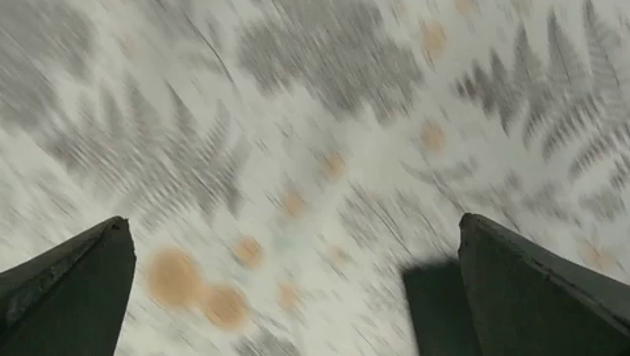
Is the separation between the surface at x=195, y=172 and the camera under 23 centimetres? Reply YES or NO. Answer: NO
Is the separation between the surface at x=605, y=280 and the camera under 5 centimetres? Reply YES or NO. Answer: NO
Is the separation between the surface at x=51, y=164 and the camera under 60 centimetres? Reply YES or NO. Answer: YES
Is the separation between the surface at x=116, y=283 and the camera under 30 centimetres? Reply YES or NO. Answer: YES
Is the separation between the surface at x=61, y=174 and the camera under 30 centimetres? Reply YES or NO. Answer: NO
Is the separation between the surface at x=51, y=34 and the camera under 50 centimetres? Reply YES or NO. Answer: YES
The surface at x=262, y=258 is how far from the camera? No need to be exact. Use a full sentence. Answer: The image puts the surface at x=262, y=258 at a depth of 36 centimetres.
